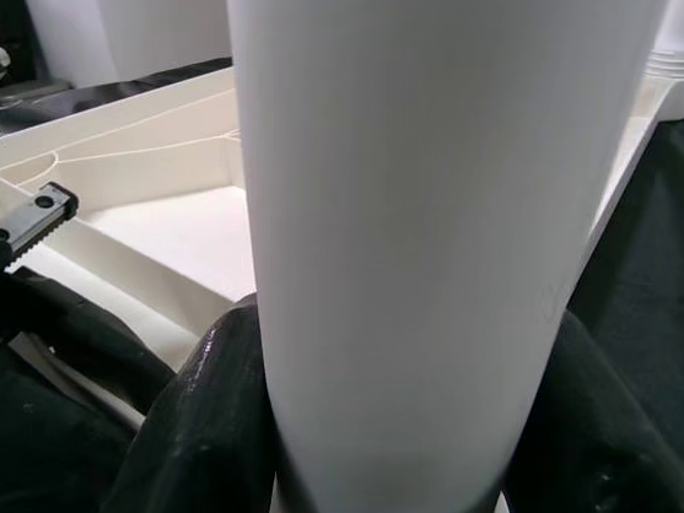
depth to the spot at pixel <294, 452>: 6 cm.
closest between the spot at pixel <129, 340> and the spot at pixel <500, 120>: The spot at pixel <500, 120>.
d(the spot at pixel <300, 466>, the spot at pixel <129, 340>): 10 cm.
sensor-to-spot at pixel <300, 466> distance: 6 cm.
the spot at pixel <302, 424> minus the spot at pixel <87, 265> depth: -17 cm.
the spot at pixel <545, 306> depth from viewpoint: 5 cm.
